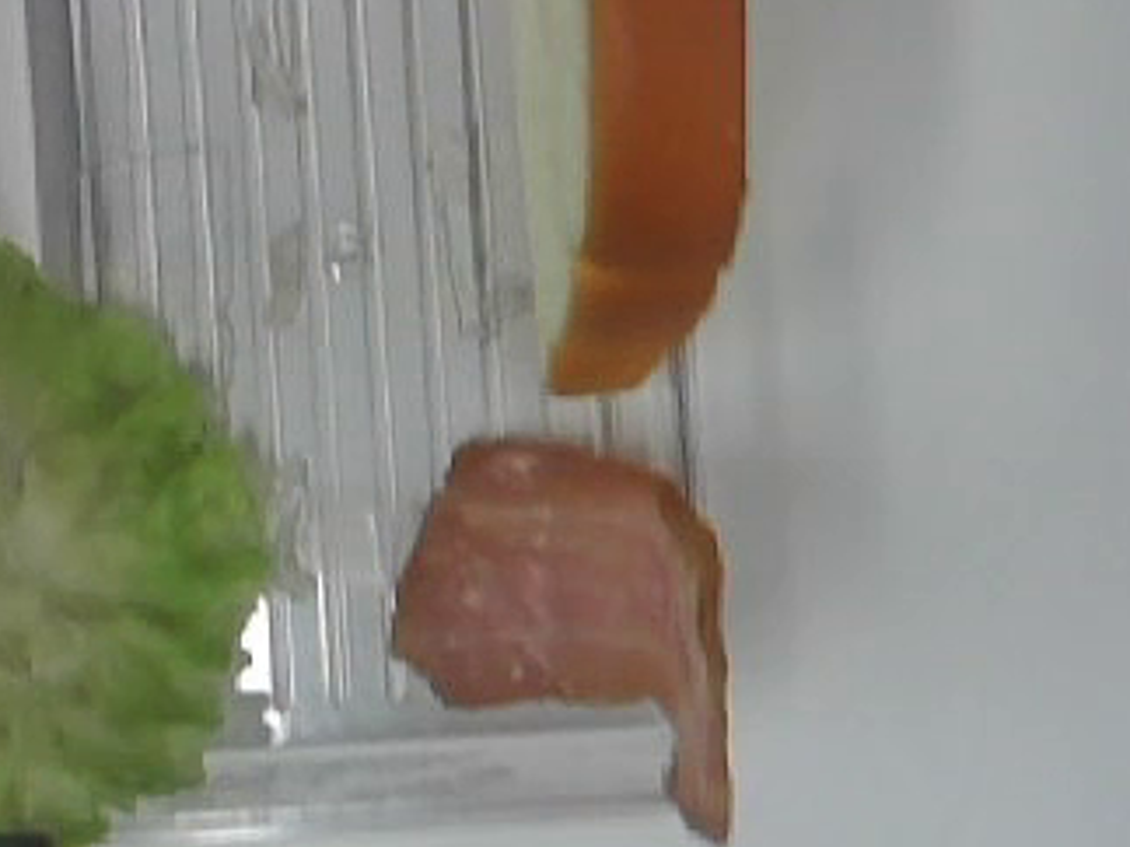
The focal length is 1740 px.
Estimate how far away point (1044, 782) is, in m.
0.32
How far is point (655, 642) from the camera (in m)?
0.30
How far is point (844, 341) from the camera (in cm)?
32.6
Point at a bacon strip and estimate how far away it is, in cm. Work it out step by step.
Position in the image: (561, 579)
Edges: (563, 699), (673, 488)
Size in the image = √((673 − 563)² + (699 − 488)²) = 238 px
Actual size ≈ 4.4 cm
Depth = focal length × actual size / size in the image = 1740 × 4.4 / 238 = 32.2 cm
